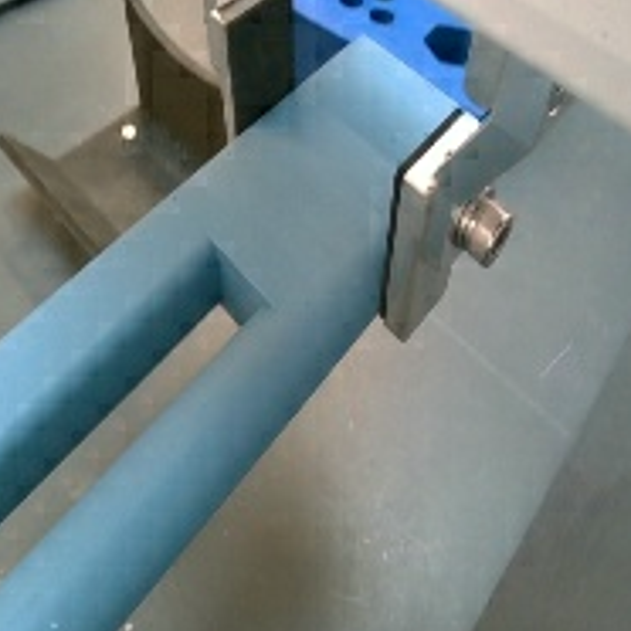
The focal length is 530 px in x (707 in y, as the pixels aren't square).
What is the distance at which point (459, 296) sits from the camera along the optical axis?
32.0 cm

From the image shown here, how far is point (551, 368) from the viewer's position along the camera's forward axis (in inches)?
11.76

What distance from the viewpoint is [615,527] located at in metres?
0.216

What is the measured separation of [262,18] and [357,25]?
25.1 cm

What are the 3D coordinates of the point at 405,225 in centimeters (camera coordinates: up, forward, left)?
(1.4, 11.3, -1.9)

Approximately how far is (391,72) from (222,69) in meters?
0.051

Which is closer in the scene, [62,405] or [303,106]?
[62,405]

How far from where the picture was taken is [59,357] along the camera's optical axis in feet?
0.365

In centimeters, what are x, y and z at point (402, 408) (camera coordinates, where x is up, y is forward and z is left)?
(-3.7, 27.9, -4.5)

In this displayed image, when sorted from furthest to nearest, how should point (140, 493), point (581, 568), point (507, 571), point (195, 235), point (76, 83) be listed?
point (76, 83) > point (507, 571) > point (581, 568) > point (195, 235) > point (140, 493)

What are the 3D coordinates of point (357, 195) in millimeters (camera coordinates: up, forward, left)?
(23, 136, -11)

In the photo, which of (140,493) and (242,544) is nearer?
(140,493)

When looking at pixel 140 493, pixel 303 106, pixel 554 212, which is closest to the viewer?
pixel 140 493

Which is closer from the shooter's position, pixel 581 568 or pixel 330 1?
pixel 581 568

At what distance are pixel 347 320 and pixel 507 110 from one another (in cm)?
4.9

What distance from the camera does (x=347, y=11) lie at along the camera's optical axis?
0.377 meters

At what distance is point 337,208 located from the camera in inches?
5.26

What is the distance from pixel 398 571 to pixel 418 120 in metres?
0.155

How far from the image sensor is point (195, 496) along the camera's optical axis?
10.5 centimetres

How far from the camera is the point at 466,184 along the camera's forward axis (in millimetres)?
112

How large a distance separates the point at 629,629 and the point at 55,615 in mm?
184

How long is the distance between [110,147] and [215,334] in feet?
0.455

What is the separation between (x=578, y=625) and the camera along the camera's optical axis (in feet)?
0.638
